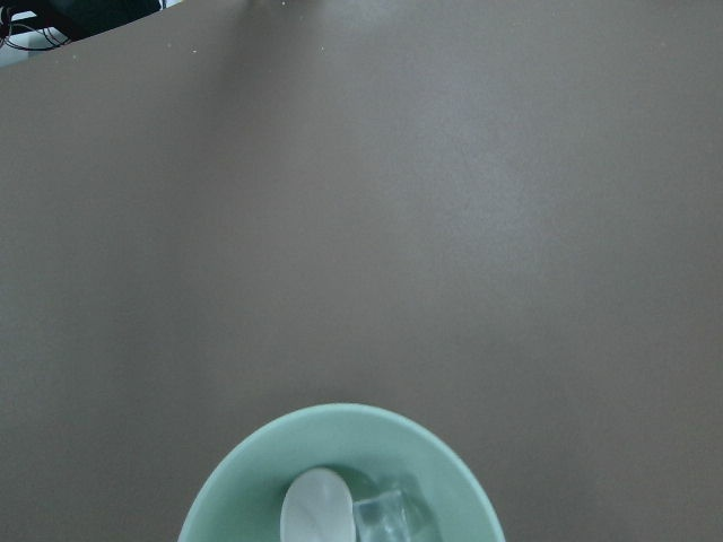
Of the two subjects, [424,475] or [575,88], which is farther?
[575,88]

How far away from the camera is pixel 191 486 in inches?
10.97

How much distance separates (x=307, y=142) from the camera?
365 millimetres

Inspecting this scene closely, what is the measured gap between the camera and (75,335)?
1.067ft

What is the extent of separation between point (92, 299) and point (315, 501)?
19.4 cm

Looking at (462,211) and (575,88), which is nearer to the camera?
(462,211)

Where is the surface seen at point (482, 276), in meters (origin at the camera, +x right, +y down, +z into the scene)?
(0.070, 0.004, 0.307)

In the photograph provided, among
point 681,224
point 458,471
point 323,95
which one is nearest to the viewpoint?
point 458,471

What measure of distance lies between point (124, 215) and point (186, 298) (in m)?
0.084

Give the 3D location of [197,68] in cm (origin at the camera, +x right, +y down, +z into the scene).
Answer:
(-13.0, -15.8, 41.0)

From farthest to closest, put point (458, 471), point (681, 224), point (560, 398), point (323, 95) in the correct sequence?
point (323, 95) → point (681, 224) → point (560, 398) → point (458, 471)

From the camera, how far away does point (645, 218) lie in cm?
30.9

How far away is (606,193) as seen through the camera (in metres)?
0.319

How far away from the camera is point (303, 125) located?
0.372 m

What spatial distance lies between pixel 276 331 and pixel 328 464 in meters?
0.087

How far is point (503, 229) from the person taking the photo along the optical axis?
12.50 inches

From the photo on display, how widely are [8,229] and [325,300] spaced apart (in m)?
0.239

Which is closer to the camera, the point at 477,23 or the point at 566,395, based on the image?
the point at 566,395

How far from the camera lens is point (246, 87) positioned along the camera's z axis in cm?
39.5

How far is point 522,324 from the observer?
0.957 feet

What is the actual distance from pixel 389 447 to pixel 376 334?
0.076 metres

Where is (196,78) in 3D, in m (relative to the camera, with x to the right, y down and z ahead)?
(-0.130, -0.149, 0.406)

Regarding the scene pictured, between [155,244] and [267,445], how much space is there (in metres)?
0.178
